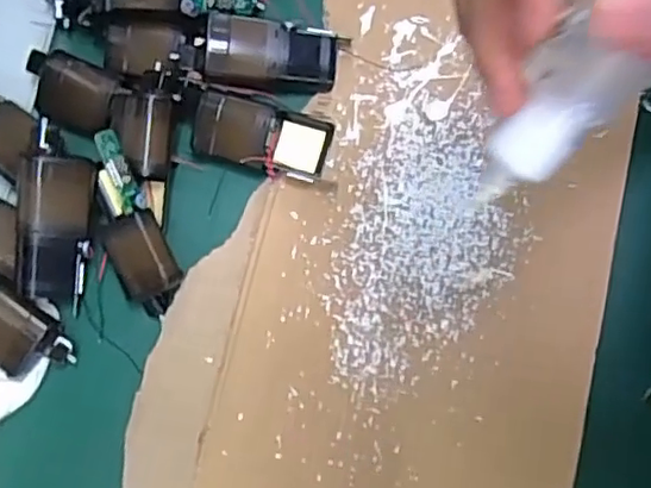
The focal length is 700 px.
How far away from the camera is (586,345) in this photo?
390 mm

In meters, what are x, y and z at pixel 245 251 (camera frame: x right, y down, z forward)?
(-0.045, 0.004, 0.397)

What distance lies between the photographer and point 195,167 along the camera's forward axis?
0.405 meters

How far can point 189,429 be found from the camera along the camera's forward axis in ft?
1.247

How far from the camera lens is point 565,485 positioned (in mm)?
380

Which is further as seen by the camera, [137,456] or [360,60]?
[360,60]

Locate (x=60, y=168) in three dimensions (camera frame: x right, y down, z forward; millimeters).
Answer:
(-139, -39, 365)

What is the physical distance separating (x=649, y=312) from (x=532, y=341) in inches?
2.58

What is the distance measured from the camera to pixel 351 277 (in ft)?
1.303

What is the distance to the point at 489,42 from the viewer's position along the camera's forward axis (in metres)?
0.199

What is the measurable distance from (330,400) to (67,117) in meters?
0.220

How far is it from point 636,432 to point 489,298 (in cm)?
10.8

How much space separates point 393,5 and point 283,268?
0.174m

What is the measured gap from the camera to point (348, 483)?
1.236 ft

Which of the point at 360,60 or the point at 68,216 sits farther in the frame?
the point at 360,60

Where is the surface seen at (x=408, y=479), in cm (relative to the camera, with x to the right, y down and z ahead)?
(4.4, 12.6, 37.8)

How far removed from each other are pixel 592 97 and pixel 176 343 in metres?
0.260

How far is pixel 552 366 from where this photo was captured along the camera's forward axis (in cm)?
38.9

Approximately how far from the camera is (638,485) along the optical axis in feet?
1.265

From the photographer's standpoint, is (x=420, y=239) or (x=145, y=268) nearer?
(x=145, y=268)
